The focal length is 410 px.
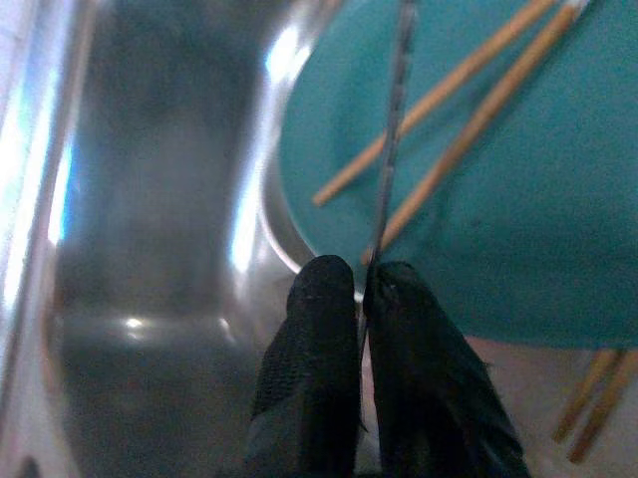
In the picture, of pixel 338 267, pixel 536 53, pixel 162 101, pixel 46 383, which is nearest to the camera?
pixel 338 267

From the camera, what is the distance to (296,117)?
19.5 cm

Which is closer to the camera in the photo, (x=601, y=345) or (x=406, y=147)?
(x=601, y=345)

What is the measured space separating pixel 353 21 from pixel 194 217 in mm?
174

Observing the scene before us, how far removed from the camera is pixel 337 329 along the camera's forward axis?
2.72 inches

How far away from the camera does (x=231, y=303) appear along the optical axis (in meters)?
0.297

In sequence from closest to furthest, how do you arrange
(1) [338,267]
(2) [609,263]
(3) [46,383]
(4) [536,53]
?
(1) [338,267], (2) [609,263], (4) [536,53], (3) [46,383]

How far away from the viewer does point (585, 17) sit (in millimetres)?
134

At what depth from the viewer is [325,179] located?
17.7 centimetres

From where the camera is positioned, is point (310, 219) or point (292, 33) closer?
point (310, 219)

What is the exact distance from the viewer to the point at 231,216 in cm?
30.8

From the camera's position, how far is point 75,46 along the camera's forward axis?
0.245 m

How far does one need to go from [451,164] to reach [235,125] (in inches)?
7.92

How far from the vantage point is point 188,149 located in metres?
0.289

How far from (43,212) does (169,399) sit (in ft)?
0.474

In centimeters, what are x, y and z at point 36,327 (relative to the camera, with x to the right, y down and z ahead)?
(-17.5, 5.1, 24.5)

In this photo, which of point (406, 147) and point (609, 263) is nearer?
point (609, 263)

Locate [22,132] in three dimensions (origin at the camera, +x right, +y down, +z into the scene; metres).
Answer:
(-0.211, -0.078, 0.279)

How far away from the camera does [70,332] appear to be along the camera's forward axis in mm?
242

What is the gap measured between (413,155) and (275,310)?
0.167 metres

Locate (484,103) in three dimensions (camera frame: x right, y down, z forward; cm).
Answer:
(5.9, -5.1, 14.6)

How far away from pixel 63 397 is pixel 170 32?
23.4 centimetres

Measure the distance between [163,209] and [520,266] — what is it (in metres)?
0.238
